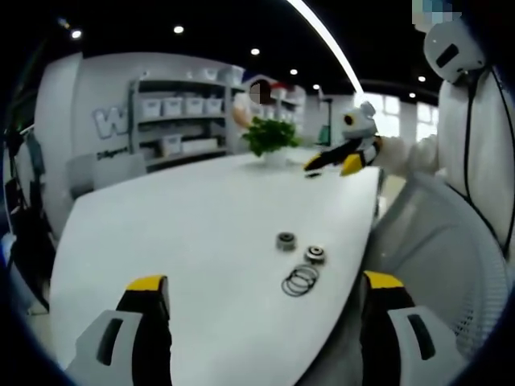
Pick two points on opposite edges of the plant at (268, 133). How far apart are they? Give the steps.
Physical size ≈ 28.7 cm
Edge pixels: (246, 139), (294, 127)
Size in pixels = √((294 - 246)² + (139 - 127)²) = 49 px
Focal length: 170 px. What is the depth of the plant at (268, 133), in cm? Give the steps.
Depth = focal length × physical size / size in pixels = 170 × 28.7 / 49 = 99.6 cm
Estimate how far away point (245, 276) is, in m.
0.259
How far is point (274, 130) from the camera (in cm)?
90.6
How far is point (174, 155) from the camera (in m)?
2.133
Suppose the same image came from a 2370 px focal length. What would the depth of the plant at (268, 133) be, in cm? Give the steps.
Depth = focal length × physical size / size in pixels = 2370 × 28.7 / 49 = 1388.1 cm
